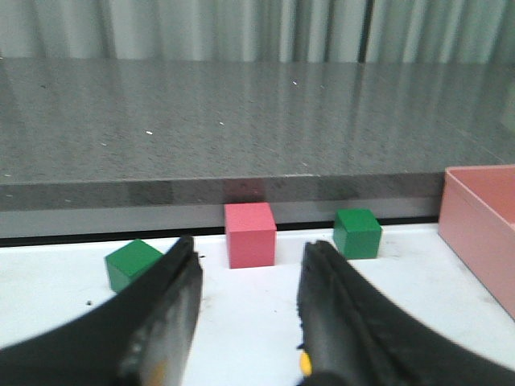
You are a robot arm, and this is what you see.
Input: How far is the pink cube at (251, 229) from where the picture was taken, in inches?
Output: 19.0in
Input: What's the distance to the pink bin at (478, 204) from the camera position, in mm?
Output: 488mm
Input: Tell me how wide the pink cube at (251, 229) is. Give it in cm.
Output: 6.0cm
